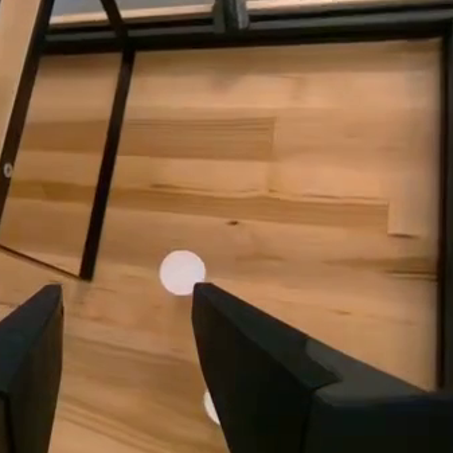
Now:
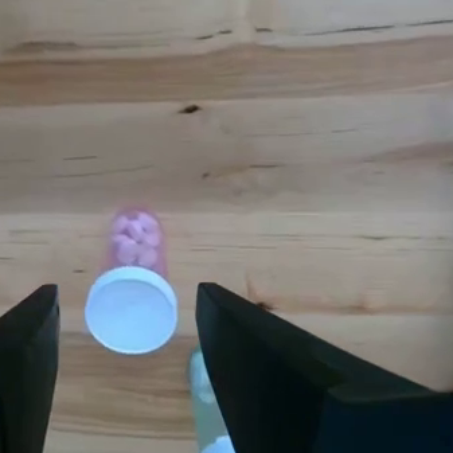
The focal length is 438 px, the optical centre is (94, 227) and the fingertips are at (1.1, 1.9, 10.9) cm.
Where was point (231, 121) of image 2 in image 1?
[255, 231]
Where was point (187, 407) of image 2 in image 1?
[214, 432]
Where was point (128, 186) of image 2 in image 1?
[193, 258]
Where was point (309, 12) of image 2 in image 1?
[297, 186]
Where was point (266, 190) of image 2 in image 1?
[274, 272]
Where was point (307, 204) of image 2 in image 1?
[298, 284]
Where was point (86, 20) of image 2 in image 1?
[186, 177]
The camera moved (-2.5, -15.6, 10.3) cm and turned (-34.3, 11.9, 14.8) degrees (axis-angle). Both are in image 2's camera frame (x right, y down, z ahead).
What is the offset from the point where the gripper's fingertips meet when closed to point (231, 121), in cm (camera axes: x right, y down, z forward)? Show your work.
In image 1: (255, 231)
Lens distortion: small
Corrected for the turn = (255, 231) rotated by (34.3, -11.9, -14.8) degrees = (137, -95)
Parallax in y = -95 − 121 = -216 px
Pixels from centre = -95 − 227 = -322 px
Depth = (focal length × move down − pixels from centre × move ahead) ÷ parallax = (438 × (-15.6) − (-322) × 10.3) ÷ (-216) = (-6832.8 − (-3316.6)) ÷ (-216) = -3516.2 ÷ (-216) = 16.3 cm
Right of the camera = (x − centre x) × depth ÷ focal length = (231 − 94) × 16.3 ÷ 438 = 5.1 cm
Down from the camera = (y − centre y) × depth ÷ focal length = (121 − 227) × 16.3 ÷ 438 = -3.9 cm
Offset = (right, down, depth) − fingertips = (5.1, -3.9, 16.3) − (1.1, 1.9, 10.9) = (4.0, -5.8, 5.4) cm
Would the fingertips close on that exact spot? no
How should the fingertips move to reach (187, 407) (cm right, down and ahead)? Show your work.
In image 1: (214, 432)
Lens distortion: small
Corrected for the turn = (214, 432) rotated by (34.3, -11.9, -14.8) degrees = (124, 134)
Parallax in y = 134 − 407 = -273 px
Pixels from centre = 134 − 227 = -93 px
Depth = (focal length × move down − pixels from centre × move ahead) ÷ parallax = (438 × (-15.6) − (-93) × 10.3) ÷ (-273) = (-6832.8 − (-957.9)) ÷ (-273) = -5874.9 ÷ (-273) = 21.5 cm
Right of the camera = (x − centre x) × depth ÷ focal length = (187 − 94) × 21.5 ÷ 438 = 4.6 cm
Down from the camera = (y − centre y) × depth ÷ focal length = (407 − 227) × 21.5 ÷ 438 = 8.8 cm
Offset = (right, down, depth) − fingertips = (4.6, 8.8, 21.5) − (1.1, 1.9, 10.9) = (3.5, 6.9, 10.6) cm
Would the fingertips close on that exact spot? no
